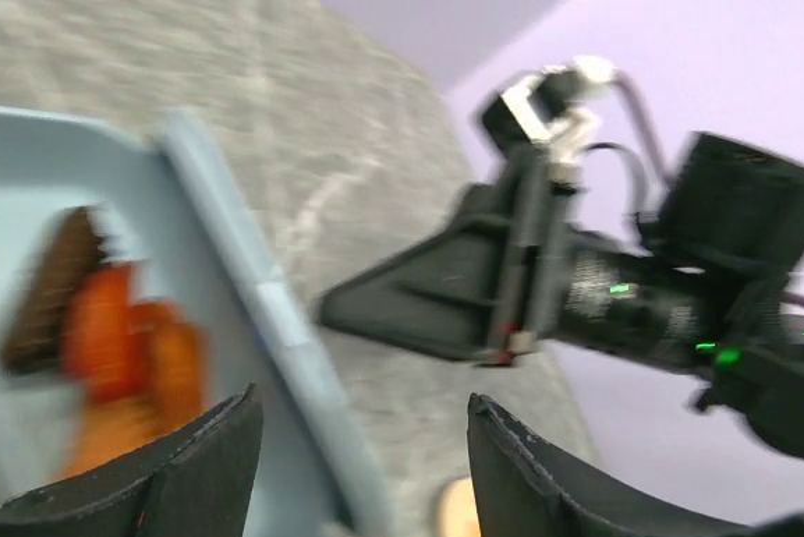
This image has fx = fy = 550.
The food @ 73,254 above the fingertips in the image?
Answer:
Yes.
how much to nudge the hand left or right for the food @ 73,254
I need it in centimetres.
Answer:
Approximately 10.4 cm left.
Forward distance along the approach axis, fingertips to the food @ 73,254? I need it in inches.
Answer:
2.4 in ahead.
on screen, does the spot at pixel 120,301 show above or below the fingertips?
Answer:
In the picture, the spot at pixel 120,301 is above the fingertips.
